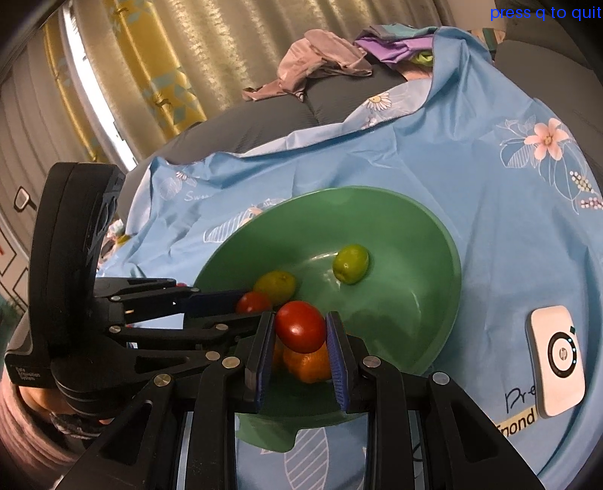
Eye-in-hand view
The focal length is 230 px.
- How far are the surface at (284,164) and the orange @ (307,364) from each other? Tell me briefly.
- 50.4 cm
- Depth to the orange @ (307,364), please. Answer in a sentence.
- The orange @ (307,364) sits about 14.7 cm away.
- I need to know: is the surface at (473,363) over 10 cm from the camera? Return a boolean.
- true
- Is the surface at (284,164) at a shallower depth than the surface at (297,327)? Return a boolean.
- false
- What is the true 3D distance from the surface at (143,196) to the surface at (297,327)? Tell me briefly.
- Somewhere around 74.3 cm.
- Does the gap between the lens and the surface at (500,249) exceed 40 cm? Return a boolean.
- false
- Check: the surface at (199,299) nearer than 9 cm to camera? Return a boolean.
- false
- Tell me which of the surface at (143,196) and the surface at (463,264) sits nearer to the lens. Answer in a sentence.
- It looks like the surface at (463,264) is nearer.
